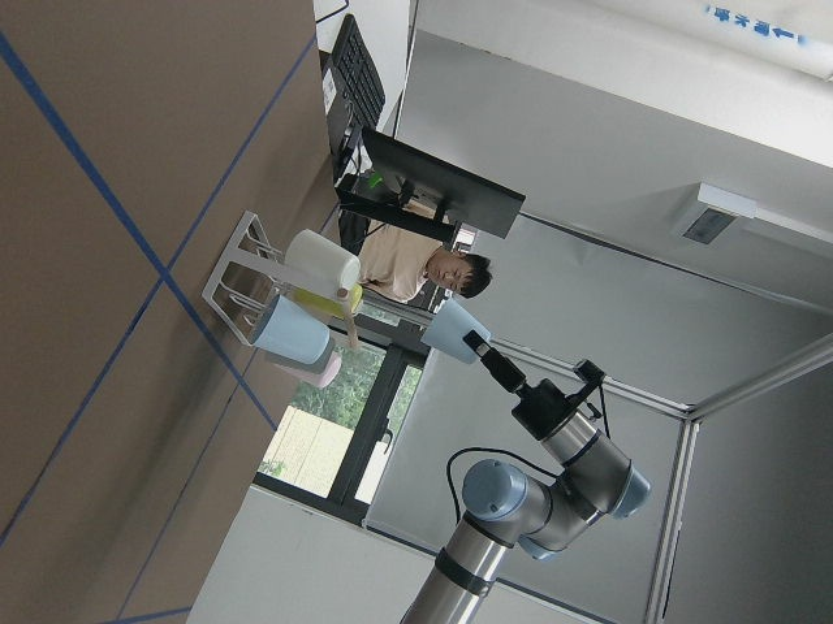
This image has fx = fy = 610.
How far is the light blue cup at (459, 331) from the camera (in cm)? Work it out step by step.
True size ≈ 6.8 cm
Edge pixels: (446, 352), (470, 316)
Size in the image = √((470 - 446)² + (352 - 316)²) = 43 px
Distance from the camera = focal length · true size / size in the image = 610 · 6.8 / 43 = 96.5 cm
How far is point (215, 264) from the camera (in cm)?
77.2
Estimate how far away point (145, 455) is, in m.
0.773
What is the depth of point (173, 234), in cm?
65.0
